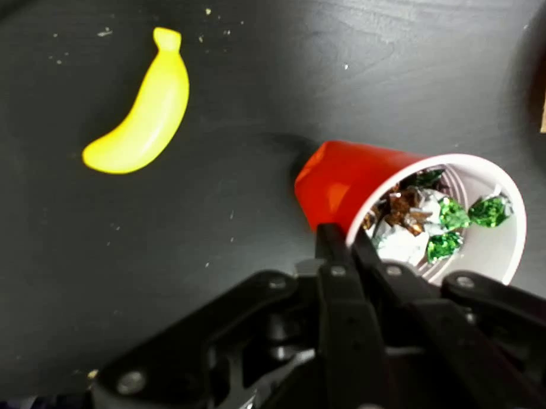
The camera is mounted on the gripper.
Q1. What's the depth to the surface at (347, 377)? Tell me briefly.
A1. 7.8 cm from the camera.

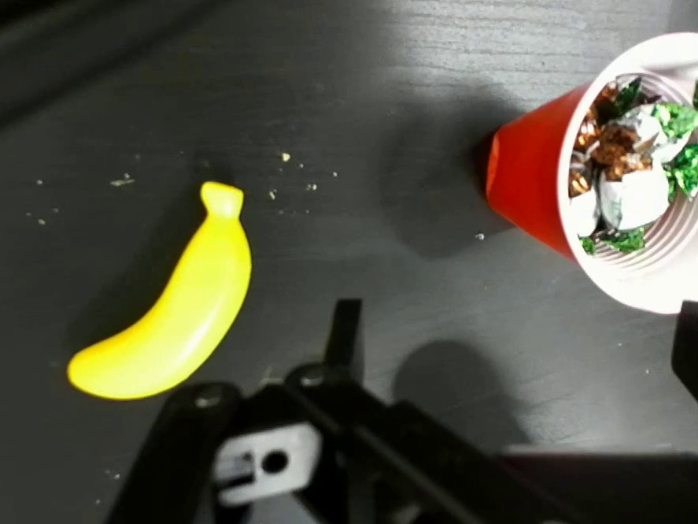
Q2. What's the depth to the surface at (13, 274)? Tell me briefly.
A2. 24.2 cm from the camera.

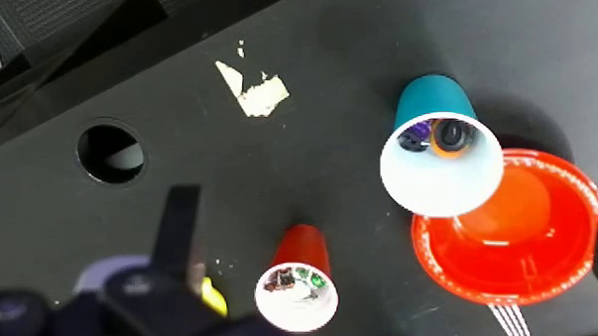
Q3. What's the depth to the surface at (101, 307)? Tell me briefly.
A3. 11.3 cm from the camera.

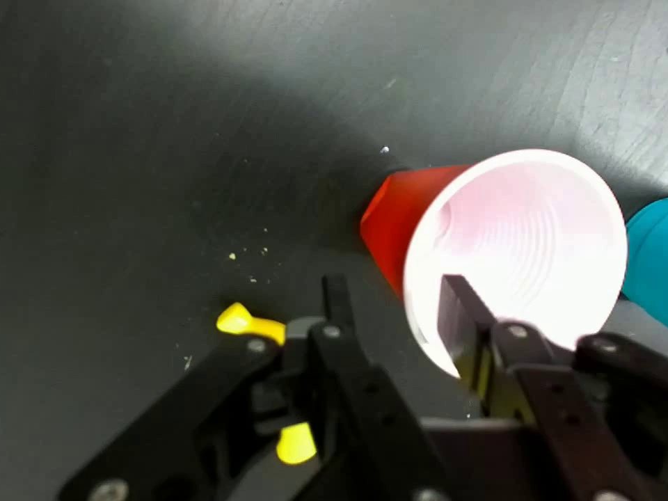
Q4. What's the depth to the surface at (367, 217)? Tell me briefly.
A4. 25.3 cm from the camera.

